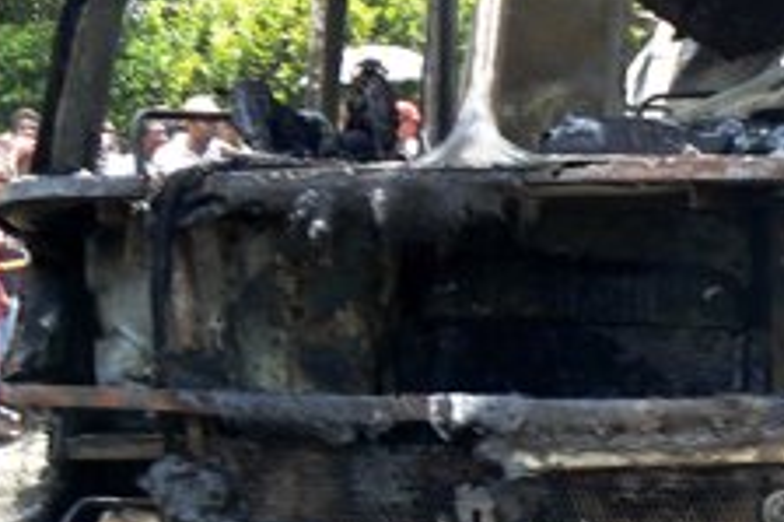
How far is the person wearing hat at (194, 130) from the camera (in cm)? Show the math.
Endpoints: (149, 166), (242, 142)
Physical size ≈ 26.5 cm
Size in pixels = √((242 − 149)² + (166 − 142)²) = 96 px
Focal length ≈ 1890 px
Depth = focal length × physical size / size in pixels = 1890 × 26.5 / 96 = 521.7 cm
